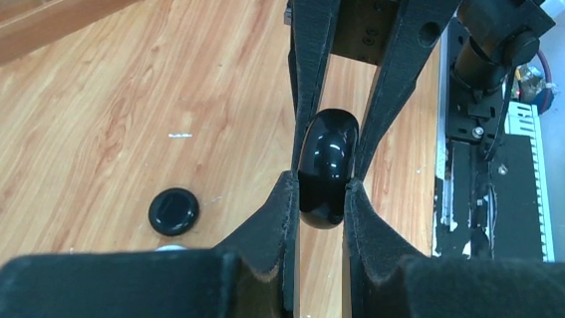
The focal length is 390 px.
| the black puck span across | 1.9 inches |
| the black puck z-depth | 15.1 inches |
